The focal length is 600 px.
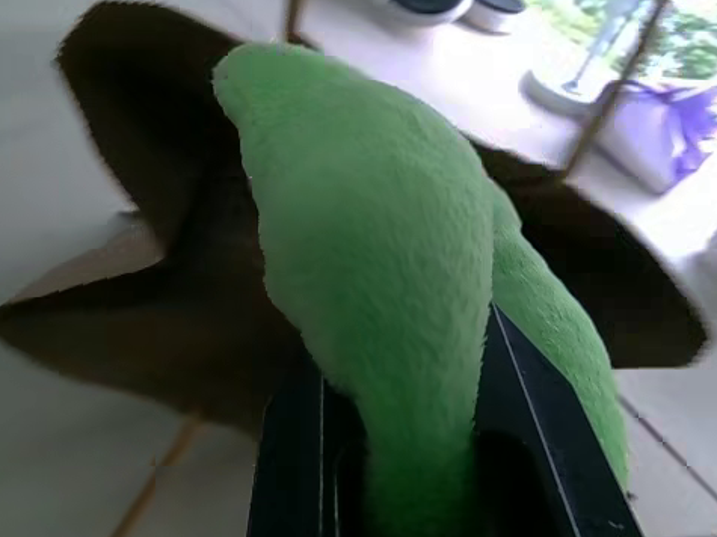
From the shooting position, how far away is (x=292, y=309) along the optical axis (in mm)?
68

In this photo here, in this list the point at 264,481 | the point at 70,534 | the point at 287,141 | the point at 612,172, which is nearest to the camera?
the point at 264,481

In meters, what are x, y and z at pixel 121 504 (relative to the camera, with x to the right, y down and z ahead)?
(-0.081, 0.081, 0.203)

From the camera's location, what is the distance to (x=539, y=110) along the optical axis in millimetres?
536

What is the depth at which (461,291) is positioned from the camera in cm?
6.4

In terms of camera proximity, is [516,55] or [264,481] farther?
[516,55]

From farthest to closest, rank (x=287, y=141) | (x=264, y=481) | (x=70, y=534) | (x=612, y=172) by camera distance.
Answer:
1. (x=612, y=172)
2. (x=70, y=534)
3. (x=287, y=141)
4. (x=264, y=481)

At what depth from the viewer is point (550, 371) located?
0.069 meters

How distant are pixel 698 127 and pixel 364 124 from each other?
0.516m

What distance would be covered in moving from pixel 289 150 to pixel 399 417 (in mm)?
40

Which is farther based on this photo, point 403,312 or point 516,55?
point 516,55

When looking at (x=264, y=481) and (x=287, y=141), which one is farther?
(x=287, y=141)

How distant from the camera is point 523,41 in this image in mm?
642

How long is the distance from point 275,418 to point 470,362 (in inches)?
0.84

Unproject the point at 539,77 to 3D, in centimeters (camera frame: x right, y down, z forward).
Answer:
(16.5, -17.5, 54.2)

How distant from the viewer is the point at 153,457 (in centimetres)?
21.2

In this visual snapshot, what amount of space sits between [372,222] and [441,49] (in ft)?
1.775

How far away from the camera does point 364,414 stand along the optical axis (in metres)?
0.062

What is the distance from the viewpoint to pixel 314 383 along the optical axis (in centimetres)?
6.6

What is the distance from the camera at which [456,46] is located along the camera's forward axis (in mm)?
576

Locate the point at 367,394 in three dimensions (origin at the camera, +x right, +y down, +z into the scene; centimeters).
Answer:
(0.1, 1.3, 6.2)
